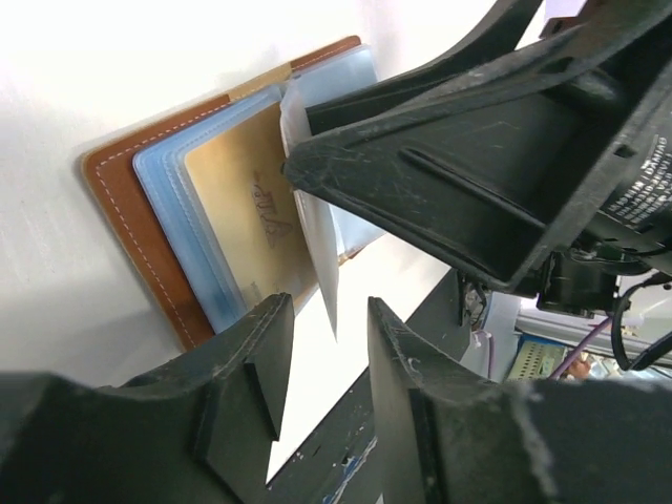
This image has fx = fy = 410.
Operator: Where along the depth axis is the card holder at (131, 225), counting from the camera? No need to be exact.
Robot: 0.13 meters, roughly.
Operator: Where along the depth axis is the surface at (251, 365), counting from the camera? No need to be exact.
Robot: 0.09 meters, roughly.
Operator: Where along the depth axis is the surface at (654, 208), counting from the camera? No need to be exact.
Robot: 0.15 meters, roughly.
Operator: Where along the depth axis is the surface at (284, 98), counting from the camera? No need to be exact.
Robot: 0.17 meters, roughly.
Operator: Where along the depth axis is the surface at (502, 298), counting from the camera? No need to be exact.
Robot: 0.65 meters, roughly.
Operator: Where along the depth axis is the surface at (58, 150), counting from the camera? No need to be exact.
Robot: 0.11 meters, roughly.
